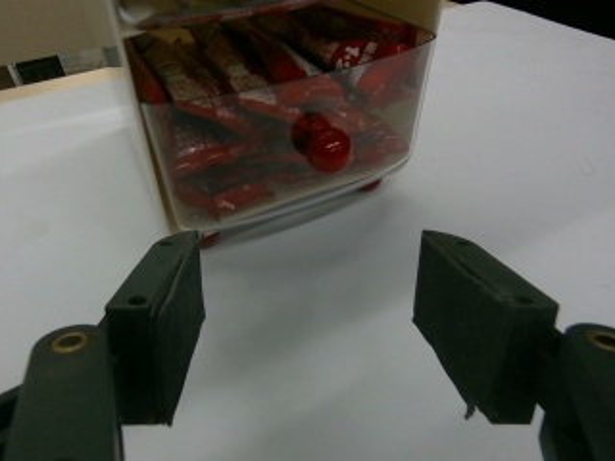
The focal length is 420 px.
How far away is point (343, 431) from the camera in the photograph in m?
0.138

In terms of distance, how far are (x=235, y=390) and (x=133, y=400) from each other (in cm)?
8.1

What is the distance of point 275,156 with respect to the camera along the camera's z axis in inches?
6.76

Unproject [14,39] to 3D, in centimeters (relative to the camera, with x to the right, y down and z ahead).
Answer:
(-96.7, -63.2, 129.8)

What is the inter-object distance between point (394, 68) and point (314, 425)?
14.2 cm

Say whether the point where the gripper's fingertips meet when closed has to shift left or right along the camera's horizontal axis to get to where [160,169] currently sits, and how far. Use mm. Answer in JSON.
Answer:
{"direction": "left", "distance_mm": 56}

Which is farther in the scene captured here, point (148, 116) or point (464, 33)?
point (464, 33)

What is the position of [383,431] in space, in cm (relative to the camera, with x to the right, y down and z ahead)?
(2.5, 6.6, 13.8)

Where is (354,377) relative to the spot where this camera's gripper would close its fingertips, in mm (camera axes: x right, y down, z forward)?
(16, 45, 38)

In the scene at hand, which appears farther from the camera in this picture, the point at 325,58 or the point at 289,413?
the point at 325,58

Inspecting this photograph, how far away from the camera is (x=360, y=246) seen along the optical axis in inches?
7.88

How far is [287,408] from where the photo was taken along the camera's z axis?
143mm

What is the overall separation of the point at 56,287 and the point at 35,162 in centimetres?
11.7

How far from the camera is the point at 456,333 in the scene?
87 millimetres

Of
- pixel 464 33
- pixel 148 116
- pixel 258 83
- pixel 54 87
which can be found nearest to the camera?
pixel 148 116

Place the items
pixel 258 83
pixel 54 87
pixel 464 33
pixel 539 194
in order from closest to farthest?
pixel 258 83 < pixel 539 194 < pixel 54 87 < pixel 464 33

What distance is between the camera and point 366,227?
210 mm

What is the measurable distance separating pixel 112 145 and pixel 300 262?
0.162 metres

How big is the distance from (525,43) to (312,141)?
33.0 centimetres

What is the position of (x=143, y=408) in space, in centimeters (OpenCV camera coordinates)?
(-2.9, 3.1, 7.1)

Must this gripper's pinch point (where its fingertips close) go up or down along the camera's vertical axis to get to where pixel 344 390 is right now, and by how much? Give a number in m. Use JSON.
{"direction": "down", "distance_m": 0.049}

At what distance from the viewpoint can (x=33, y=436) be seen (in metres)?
0.048

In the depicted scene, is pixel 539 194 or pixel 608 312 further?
pixel 539 194

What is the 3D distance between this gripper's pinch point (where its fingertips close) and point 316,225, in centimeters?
9.7

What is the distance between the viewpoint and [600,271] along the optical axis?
0.190 m

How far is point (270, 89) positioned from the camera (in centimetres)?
15.6

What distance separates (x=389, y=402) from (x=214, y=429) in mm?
60
